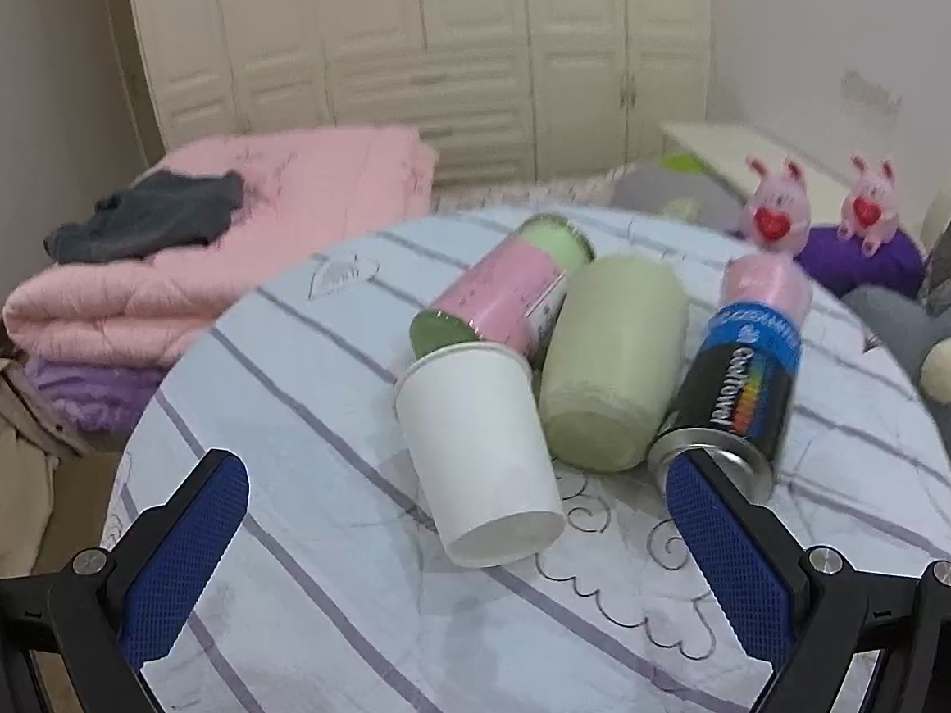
Query: Where the white paper cup at x=466, y=413 is the reference, is the pale green cup at x=612, y=365 right or left of it in the photo?
Result: right
Query: The gripper's maximum opening is 42mm. Is the white paper cup at x=466, y=413 too wide to go between the fingers? (Y/N)
Result: Y.
